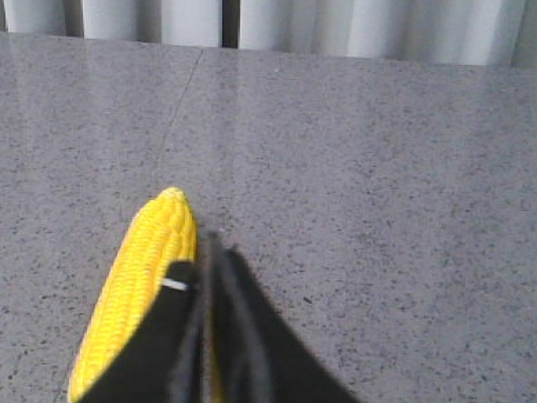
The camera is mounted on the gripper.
1. side-to-side offset of the corn from fingertips
Measure in centimeters. Use a full sentence.
The off-center distance of the corn from the gripper centerline is 2.4 centimetres left.
2. From the tips of the fingers, how far forward along the approach axis is the corn? Measure in centimeters. Use a full sentence.
Along the tool axis, the corn sits beyond the tool tip by 24.3 centimetres.
